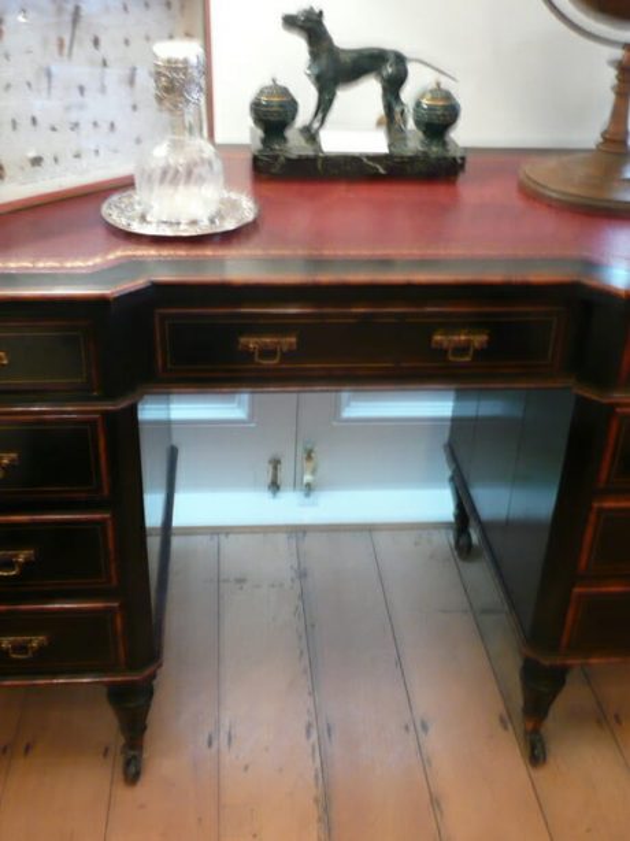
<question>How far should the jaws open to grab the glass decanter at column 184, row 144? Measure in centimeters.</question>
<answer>11</answer>
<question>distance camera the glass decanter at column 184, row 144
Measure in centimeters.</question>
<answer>208</answer>
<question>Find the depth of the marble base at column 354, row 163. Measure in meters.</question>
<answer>2.29</answer>
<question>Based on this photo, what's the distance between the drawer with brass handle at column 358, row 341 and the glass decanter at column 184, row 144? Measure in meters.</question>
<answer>0.39</answer>
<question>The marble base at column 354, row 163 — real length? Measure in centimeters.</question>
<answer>35</answer>
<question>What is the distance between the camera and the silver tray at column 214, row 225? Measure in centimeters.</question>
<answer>208</answer>
